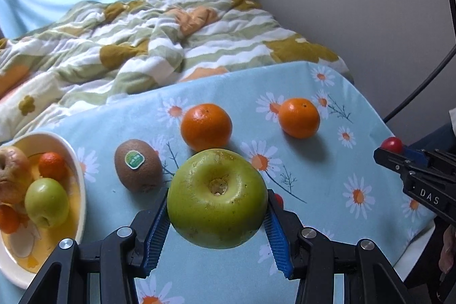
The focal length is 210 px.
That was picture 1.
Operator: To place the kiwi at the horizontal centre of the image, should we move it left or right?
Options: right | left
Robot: right
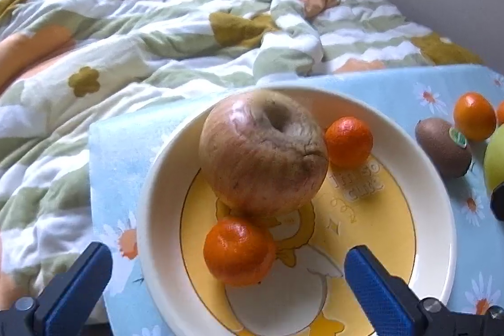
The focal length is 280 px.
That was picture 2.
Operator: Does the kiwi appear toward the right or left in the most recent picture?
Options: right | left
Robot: right
